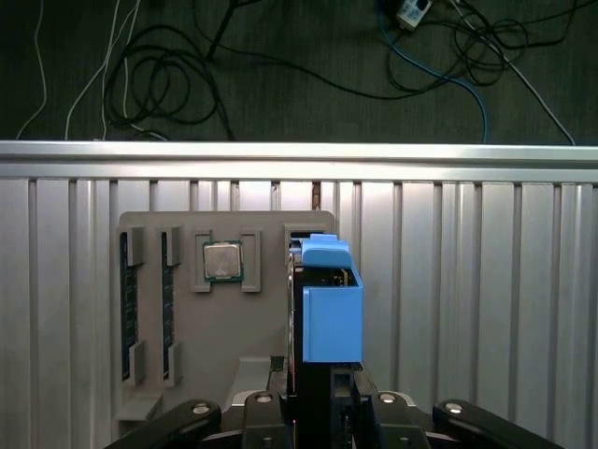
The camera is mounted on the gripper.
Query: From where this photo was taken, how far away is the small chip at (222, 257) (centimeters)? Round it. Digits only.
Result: 34
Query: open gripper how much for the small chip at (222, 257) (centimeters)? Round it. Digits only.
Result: 3
